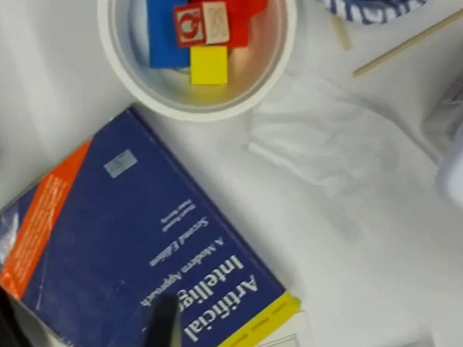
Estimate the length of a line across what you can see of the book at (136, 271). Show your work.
Physical size ~ 18.4 cm
Edge pixels: (59, 338), (215, 205)
Size in the image = sqrt((215 - 59)**2 + (338 - 205)**2) = 205 px
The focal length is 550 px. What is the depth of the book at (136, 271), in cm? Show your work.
Distance from the camera = focal length * physical size / size in the image = 550 * 18.4 / 205 = 49.4 cm
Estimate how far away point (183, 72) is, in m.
0.482
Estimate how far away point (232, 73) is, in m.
0.488
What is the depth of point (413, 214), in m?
0.568
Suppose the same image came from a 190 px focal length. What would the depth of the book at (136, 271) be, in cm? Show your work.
Distance from the camera = focal length * physical size / size in the image = 190 * 18.4 / 205 = 17.1 cm
